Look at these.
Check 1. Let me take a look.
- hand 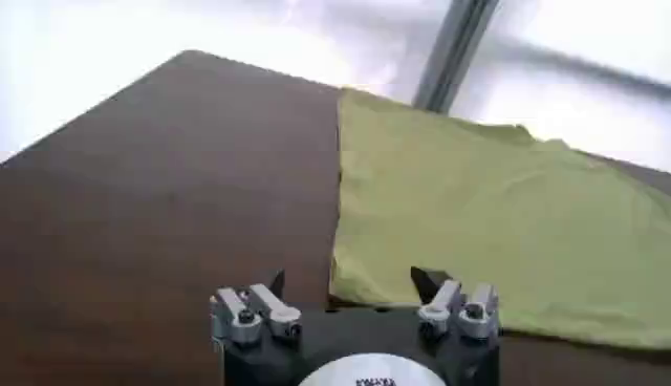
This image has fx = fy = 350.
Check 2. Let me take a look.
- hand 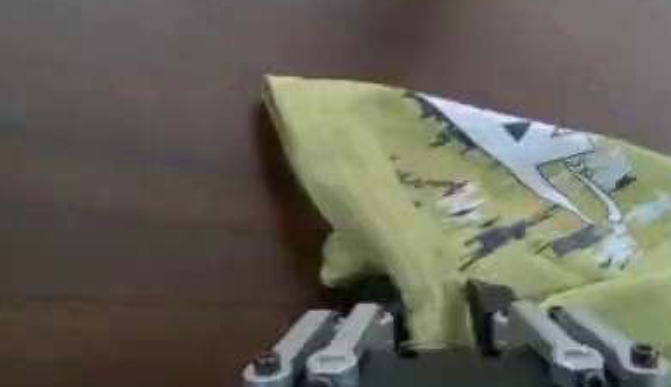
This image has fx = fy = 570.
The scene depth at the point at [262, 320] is 0.219 m.
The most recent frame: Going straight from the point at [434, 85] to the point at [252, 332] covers 0.186 m.
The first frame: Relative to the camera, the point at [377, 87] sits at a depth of 0.655 m.
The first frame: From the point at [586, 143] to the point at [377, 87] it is 0.454 m.
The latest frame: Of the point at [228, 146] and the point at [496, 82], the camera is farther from the point at [496, 82].
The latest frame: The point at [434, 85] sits 0.333 m from the camera.
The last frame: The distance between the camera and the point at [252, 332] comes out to 0.215 m.
